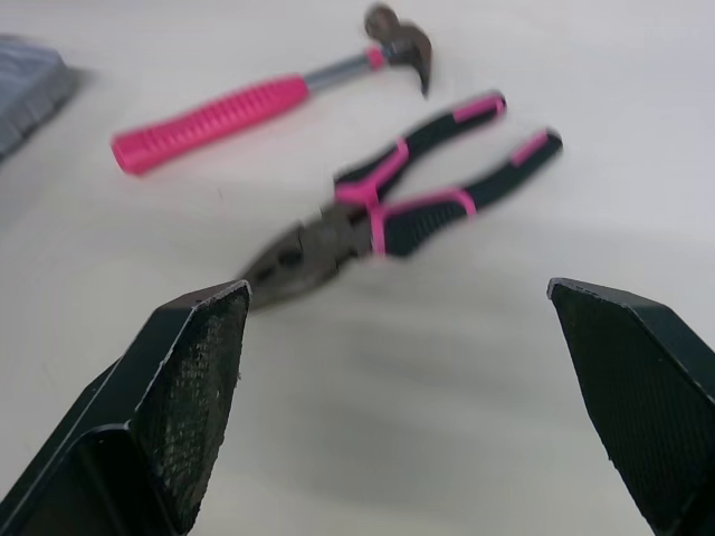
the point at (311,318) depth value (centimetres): 15.1
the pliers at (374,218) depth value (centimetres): 16.4
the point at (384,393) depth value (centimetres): 13.0
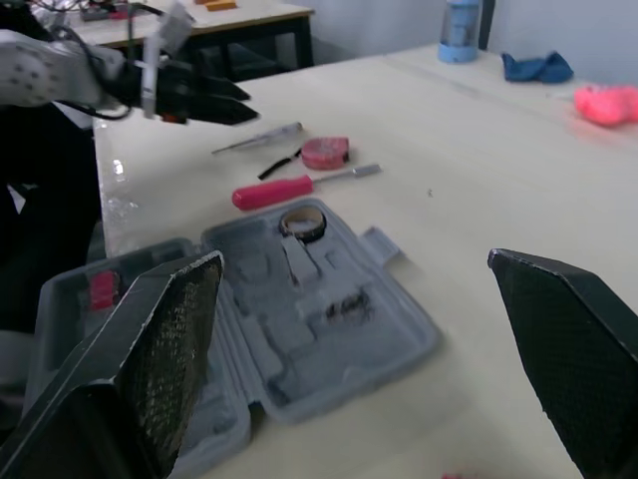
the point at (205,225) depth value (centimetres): 39.5
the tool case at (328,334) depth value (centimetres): 26.6
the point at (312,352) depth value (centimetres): 25.5
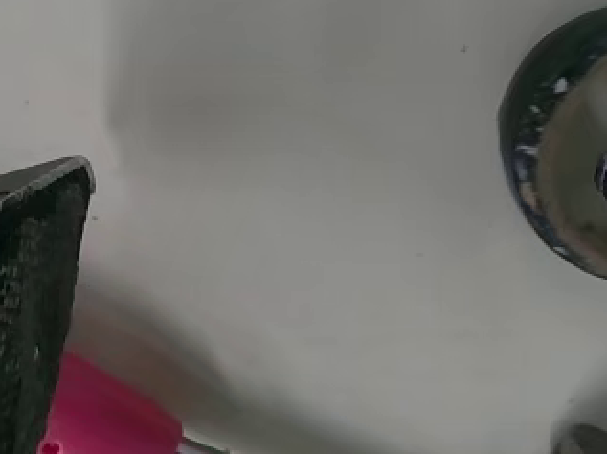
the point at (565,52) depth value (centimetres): 9.9
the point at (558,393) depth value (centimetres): 12.5
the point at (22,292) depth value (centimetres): 7.9
